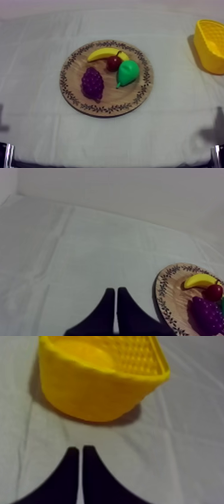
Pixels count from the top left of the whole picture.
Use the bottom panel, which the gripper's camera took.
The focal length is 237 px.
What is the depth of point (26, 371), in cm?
35.3
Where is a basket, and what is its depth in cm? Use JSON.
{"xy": [95, 367], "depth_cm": 23.9}
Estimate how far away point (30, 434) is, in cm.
28.3
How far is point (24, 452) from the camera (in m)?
0.264
